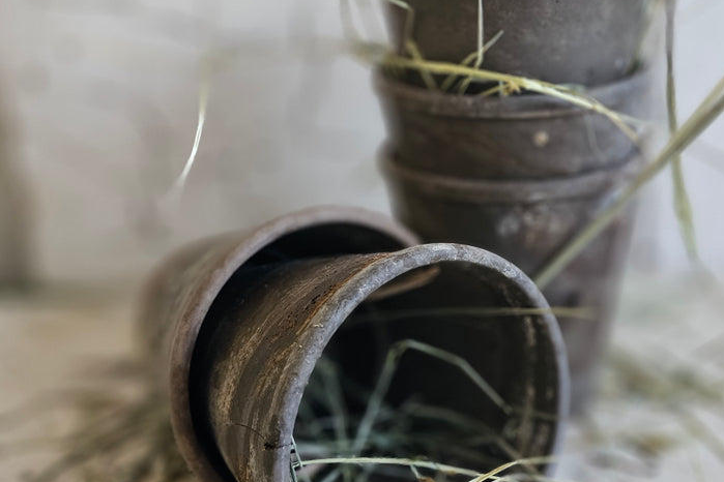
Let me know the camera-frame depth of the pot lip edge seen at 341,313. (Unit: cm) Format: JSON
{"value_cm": 36.4}
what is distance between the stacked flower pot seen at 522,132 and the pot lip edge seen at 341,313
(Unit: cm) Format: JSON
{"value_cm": 9.5}
